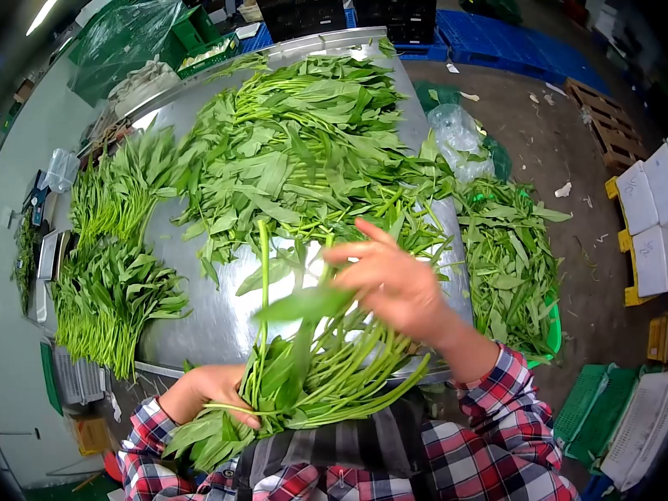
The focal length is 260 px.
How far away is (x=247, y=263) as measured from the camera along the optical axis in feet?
1.816

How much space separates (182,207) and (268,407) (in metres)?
0.622

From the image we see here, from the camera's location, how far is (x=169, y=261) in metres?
0.607

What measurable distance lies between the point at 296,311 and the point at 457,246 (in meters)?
0.421

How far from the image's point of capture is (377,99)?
553 millimetres

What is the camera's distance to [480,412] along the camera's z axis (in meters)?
0.228

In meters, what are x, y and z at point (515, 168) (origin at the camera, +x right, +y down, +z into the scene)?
(1.240, -0.559, 1.360)

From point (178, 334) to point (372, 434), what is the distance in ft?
1.775

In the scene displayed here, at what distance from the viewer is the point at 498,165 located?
0.862 meters

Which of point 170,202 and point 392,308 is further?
point 170,202

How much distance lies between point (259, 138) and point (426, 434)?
61.5cm

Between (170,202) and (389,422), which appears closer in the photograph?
(389,422)

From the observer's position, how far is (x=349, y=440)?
0.206 metres

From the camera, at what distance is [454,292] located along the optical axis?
47.1 centimetres

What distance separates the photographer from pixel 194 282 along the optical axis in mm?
569

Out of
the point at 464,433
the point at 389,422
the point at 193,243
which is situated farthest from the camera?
the point at 193,243

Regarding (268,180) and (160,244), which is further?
(160,244)

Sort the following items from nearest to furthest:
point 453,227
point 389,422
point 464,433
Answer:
point 464,433, point 389,422, point 453,227

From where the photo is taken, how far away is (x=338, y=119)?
1.738 feet

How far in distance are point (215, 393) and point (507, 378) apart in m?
0.333

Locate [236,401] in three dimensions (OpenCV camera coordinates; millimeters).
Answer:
(-105, 164, 229)

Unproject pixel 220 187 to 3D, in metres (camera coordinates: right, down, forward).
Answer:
(-0.272, -0.152, 0.562)

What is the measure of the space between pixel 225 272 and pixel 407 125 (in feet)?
1.868
